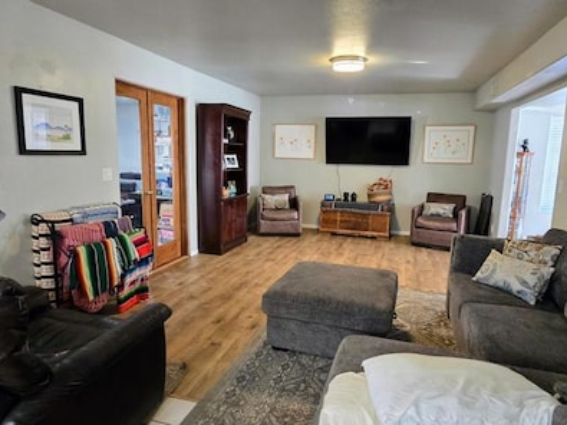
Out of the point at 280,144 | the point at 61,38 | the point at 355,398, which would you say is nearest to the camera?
the point at 355,398

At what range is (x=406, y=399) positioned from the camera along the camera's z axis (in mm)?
1043

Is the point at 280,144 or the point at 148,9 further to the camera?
the point at 280,144

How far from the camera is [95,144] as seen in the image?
11.4ft

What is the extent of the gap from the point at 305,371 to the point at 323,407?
129 centimetres

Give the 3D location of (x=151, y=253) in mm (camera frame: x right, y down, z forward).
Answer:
(-1190, 371, 3542)

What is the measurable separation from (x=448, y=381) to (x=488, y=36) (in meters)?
3.14

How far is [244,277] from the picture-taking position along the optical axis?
421 centimetres

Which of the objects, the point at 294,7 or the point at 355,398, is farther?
the point at 294,7

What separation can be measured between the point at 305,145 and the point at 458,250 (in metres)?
4.28

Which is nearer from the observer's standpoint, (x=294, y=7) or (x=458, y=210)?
(x=294, y=7)

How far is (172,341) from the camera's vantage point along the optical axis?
2.80 meters

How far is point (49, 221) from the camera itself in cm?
286

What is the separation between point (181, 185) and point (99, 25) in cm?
209

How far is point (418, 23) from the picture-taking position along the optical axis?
2942 mm

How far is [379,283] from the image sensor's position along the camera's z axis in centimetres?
277

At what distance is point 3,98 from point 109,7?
96 cm

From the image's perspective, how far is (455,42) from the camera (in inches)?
133

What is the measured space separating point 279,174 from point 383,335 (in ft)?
16.4

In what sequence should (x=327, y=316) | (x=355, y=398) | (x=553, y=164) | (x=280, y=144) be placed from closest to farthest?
(x=355, y=398) < (x=327, y=316) < (x=553, y=164) < (x=280, y=144)

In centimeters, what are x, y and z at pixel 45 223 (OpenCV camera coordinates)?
(-171, 8, 284)

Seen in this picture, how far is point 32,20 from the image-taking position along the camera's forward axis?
2.82 metres

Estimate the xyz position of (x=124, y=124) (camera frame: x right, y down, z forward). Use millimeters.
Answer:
(-1576, -877, 3894)
